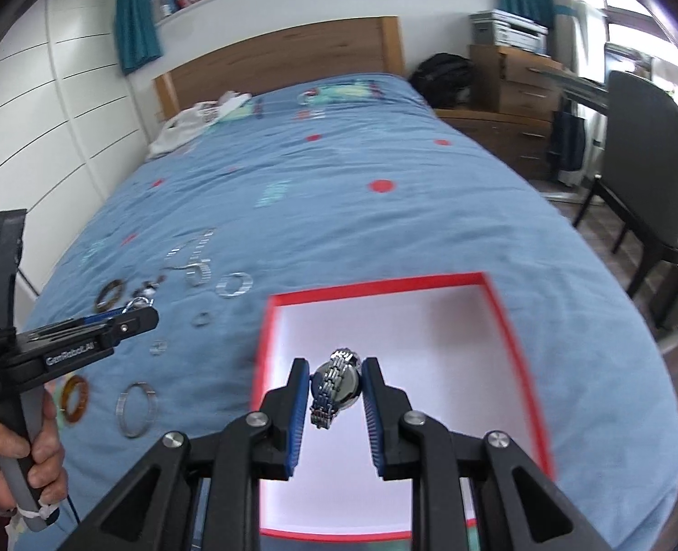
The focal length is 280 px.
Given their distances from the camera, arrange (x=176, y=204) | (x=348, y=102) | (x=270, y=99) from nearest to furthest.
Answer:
(x=176, y=204) < (x=348, y=102) < (x=270, y=99)

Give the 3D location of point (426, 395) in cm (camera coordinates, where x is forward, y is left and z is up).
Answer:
(20.9, -7.3, -9.8)

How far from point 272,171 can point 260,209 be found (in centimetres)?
17.4

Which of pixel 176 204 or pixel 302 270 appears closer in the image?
pixel 302 270

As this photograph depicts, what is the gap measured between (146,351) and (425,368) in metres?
0.32

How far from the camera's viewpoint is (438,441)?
6.2 cm

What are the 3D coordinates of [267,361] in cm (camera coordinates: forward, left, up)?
(21.8, 5.9, -7.1)

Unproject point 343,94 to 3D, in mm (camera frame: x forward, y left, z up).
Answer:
(1088, -23, 834)

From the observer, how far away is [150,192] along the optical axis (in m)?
0.70

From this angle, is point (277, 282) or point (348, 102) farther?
point (348, 102)

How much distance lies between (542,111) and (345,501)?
192.2 cm

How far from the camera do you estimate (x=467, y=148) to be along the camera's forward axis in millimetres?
602

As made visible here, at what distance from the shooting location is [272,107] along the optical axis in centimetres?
113.5

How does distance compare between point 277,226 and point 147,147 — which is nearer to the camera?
point 277,226

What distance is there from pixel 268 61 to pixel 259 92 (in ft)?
0.71

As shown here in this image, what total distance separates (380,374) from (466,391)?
0.15 m

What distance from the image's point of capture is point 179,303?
326mm

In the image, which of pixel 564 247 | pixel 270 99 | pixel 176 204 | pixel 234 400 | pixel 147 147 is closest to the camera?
pixel 234 400

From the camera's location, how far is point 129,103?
127.4cm

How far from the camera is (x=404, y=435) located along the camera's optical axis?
0.227 ft

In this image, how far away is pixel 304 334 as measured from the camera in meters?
0.27

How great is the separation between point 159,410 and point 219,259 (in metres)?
0.23

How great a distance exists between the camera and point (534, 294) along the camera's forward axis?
0.819 ft
